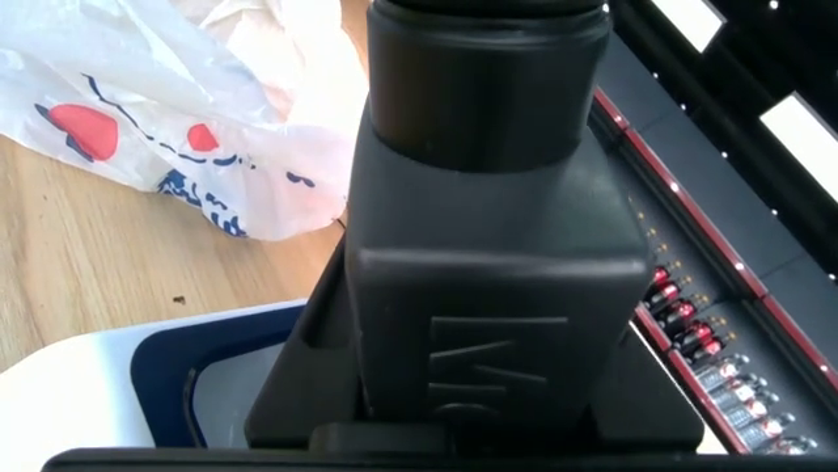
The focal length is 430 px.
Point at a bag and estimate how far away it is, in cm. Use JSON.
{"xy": [193, 97], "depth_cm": 11.9}
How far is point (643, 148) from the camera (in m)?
2.104
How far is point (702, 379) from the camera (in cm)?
182.5
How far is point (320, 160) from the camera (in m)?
0.190
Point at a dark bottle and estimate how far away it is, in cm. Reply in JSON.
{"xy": [749, 412], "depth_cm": 174.6}
